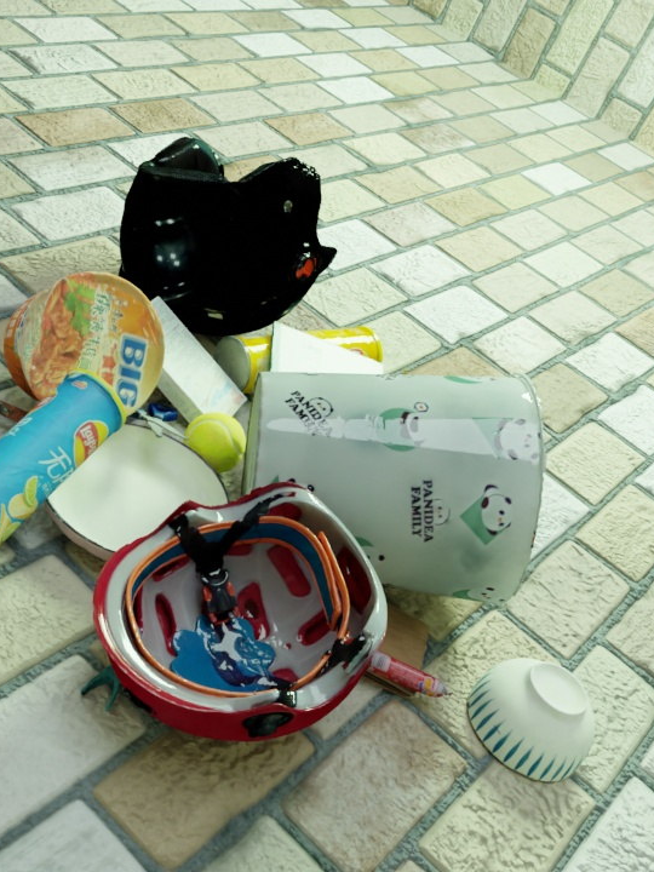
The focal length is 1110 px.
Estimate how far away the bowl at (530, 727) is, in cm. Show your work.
Edge pixels: (468, 719), (594, 719)
Physical size ≈ 11.6 cm
Size in the image = 594 - 468 = 126 px
Distance from the camera = focal length · physical size / size in the image = 1110 · 11.6 / 126 = 102.2 cm
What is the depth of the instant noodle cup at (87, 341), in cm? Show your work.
Edge pixels: (4, 343), (164, 343)
Physical size ≈ 16.2 cm
Size in the image = 164 - 4 = 160 px
Distance from the camera = focal length · physical size / size in the image = 1110 · 16.2 / 160 = 112.4 cm
